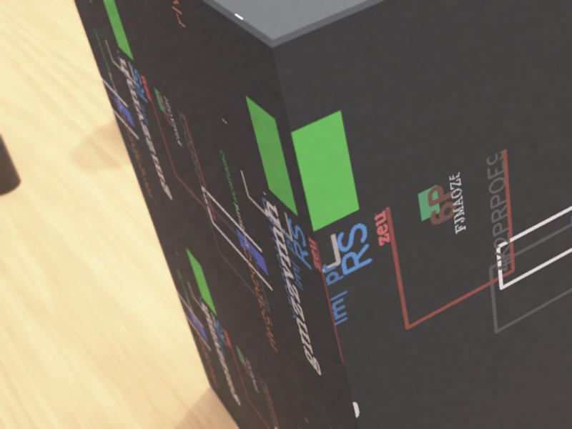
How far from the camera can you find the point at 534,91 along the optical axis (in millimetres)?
179

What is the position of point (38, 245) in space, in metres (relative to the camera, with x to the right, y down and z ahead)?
(-0.131, 0.016, 0.492)

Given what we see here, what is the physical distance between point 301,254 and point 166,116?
2.87 inches

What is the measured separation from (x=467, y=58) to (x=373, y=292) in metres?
0.05

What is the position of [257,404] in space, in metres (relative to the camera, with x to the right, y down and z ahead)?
(-0.009, 0.061, 0.300)

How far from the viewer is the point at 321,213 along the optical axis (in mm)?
168

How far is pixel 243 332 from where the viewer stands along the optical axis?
269mm

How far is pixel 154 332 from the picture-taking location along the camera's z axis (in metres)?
0.42

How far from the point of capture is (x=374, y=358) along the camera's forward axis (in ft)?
0.63

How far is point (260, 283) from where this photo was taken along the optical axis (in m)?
0.22

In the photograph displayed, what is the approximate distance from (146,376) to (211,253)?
15.1 centimetres

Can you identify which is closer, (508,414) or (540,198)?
(540,198)

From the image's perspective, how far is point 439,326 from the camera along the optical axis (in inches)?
7.75

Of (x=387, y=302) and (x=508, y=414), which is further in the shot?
(x=508, y=414)

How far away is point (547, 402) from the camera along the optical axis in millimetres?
229

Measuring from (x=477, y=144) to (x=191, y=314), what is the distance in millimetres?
188

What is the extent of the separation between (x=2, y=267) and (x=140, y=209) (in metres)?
0.08

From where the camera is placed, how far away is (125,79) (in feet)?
0.87

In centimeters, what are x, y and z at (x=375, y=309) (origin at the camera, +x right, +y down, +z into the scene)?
(1.8, 1.9, 18.5)

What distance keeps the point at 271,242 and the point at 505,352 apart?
6.1 centimetres

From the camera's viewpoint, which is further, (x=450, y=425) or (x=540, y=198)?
(x=450, y=425)
